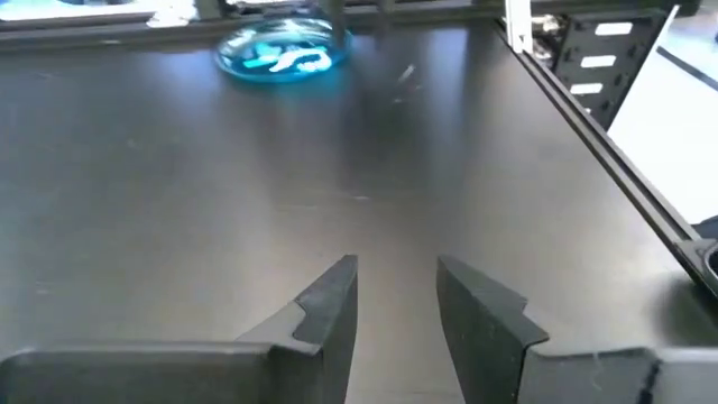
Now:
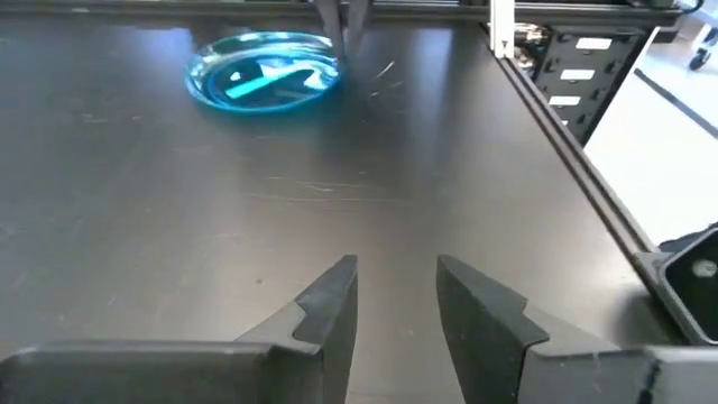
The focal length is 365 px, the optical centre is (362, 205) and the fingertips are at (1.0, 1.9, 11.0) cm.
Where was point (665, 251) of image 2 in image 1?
[707, 238]
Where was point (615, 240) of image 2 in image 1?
[654, 230]
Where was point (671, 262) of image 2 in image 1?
[714, 249]
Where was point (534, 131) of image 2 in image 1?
[559, 124]
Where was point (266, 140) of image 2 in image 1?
[293, 145]
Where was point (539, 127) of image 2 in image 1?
[564, 119]
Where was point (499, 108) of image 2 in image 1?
[521, 103]
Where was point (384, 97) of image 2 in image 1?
[405, 102]
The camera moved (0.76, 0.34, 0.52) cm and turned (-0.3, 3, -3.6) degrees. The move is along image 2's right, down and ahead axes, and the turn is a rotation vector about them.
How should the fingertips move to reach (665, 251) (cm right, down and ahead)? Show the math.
Same point in image 1: (707, 238)
Lens distortion: small
With the camera's turn undone = (707, 238) rotated by (0.3, -3, 3.6) degrees = (670, 255)
Parallax in x = 670 − 665 = 5 px, too small to triangulate
Depth ≈ 21.9 cm
Right of the camera ≈ 18.5 cm
Down from the camera ≈ 2.8 cm
Offset = (right, down, depth) − fingertips = (18.5, 2.8, 21.9) − (1.0, 1.9, 11.0) = (17.5, 0.9, 10.9) cm
Would the fingertips close on that exact spot? no
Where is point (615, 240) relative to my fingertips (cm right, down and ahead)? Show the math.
Same point in image 1: (654, 230)
Lens distortion: small
With the camera's turn undone = (654, 230) rotated by (0.3, -3, 3.6) degrees = (622, 244)
Parallax in x = 622 − 615 = 7 px, too small to triangulate
Depth ≈ 22.6 cm
Right of the camera ≈ 15.9 cm
Down from the camera ≈ 2.2 cm
Offset = (right, down, depth) − fingertips = (15.9, 2.2, 22.6) − (1.0, 1.9, 11.0) = (14.9, 0.3, 11.6) cm
Would the fingertips close on that exact spot? no
